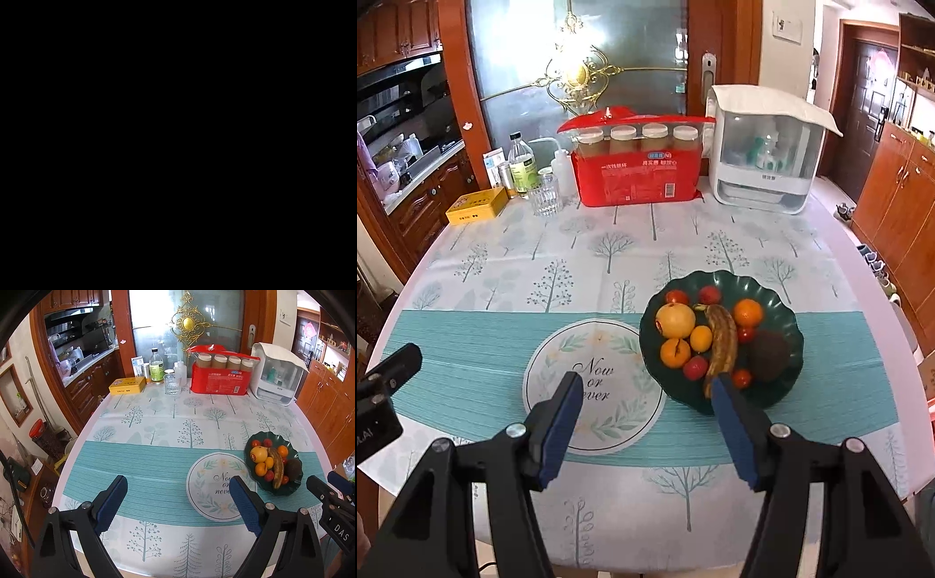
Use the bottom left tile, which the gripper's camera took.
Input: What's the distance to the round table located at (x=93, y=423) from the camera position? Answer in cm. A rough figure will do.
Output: 52 cm
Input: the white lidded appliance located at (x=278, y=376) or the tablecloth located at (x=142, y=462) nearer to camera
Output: The tablecloth
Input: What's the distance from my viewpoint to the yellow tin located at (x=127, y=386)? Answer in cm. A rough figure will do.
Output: 62 cm
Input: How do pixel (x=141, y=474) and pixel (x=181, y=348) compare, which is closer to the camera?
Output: Pixel (x=141, y=474)
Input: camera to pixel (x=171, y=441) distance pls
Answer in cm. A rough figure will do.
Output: 44 cm
